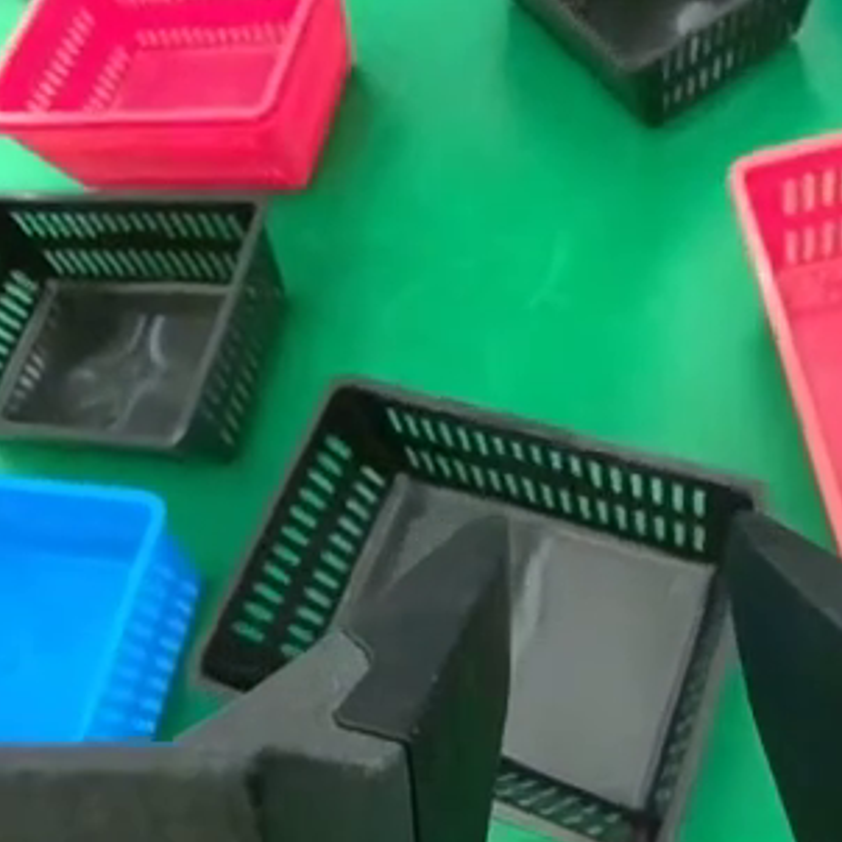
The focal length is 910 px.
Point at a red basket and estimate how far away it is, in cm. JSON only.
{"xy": [168, 85], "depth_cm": 45.8}
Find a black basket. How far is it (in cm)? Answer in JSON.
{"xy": [93, 313], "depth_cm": 41.3}
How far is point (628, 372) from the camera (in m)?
0.351
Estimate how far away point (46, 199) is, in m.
0.377
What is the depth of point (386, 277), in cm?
39.5
